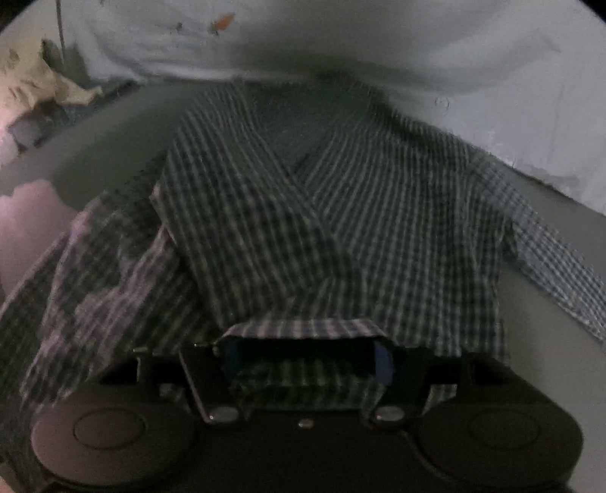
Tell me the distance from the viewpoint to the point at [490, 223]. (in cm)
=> ~26.2 cm.
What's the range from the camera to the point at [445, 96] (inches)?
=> ~15.9 in.
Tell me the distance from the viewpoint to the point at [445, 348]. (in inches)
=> ~6.8 in.
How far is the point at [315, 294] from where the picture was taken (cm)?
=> ~19.5 cm.
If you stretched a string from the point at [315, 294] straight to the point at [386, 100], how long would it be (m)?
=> ~0.450 m.
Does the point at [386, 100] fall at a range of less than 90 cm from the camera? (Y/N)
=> Y.
